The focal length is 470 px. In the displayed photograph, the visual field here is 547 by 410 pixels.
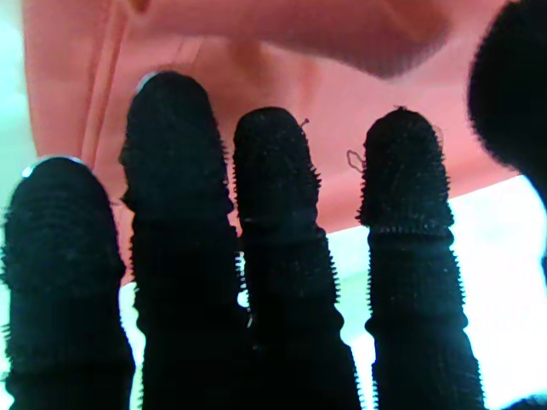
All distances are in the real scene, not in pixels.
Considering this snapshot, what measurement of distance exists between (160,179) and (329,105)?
0.287ft

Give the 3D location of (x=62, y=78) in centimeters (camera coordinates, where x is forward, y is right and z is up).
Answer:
(11.6, -5.2, 3.1)

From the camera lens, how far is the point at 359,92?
0.532 feet

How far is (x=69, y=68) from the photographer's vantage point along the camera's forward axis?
11.4cm

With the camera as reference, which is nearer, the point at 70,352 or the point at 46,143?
the point at 70,352

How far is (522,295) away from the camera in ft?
2.392

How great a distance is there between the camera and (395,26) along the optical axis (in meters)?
0.121

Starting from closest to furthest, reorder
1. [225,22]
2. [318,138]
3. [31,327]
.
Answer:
1. [31,327]
2. [225,22]
3. [318,138]

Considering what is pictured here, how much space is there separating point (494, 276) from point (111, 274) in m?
0.767

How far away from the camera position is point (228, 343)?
0.087 metres

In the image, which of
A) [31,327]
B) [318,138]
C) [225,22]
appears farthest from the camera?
[318,138]

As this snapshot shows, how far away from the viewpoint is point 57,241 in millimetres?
81

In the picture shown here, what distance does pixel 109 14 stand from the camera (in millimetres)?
103

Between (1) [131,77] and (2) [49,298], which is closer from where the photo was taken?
(2) [49,298]

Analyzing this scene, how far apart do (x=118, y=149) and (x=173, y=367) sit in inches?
3.05

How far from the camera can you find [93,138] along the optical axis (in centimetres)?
13.3

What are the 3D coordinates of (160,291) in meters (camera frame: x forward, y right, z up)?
(0.088, -0.021, -0.016)

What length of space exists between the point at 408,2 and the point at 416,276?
7.2 cm

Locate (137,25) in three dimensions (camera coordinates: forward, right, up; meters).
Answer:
(0.106, -0.031, 0.041)

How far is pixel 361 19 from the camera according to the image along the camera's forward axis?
0.115 metres

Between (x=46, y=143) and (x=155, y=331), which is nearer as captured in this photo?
(x=155, y=331)

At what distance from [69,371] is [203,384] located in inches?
0.89
